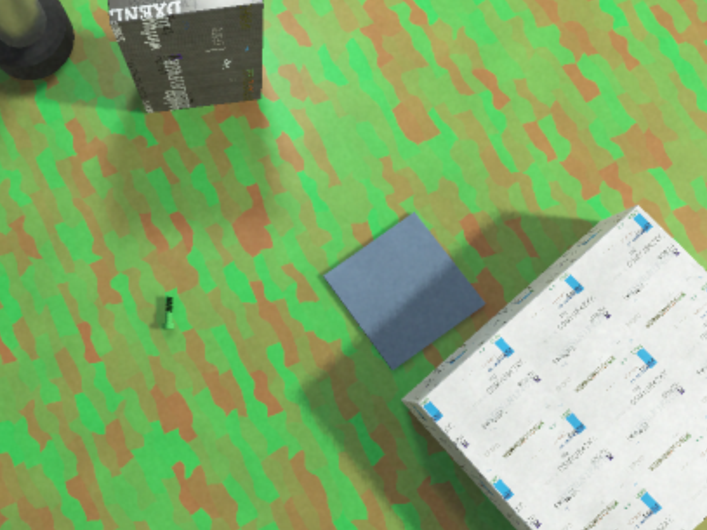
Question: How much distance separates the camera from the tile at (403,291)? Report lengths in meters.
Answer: 0.593

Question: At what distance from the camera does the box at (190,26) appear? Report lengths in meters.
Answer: 0.455

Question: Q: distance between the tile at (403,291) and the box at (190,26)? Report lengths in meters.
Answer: 0.257

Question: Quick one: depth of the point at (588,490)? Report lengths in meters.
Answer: 0.534

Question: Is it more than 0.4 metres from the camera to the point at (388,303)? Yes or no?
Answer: yes

